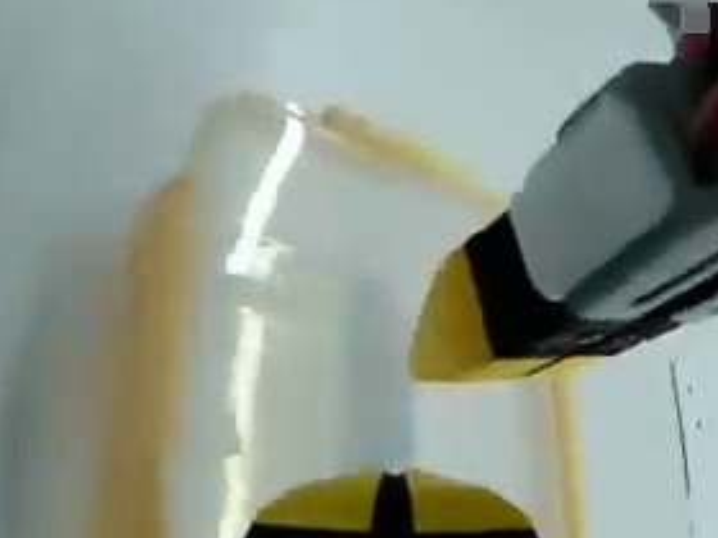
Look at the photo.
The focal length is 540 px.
depth at pixel (221,436) (mm) = 188
depth at pixel (39,134) (mm) = 186
lens-to-pixel (29,462) distance (mm) = 144
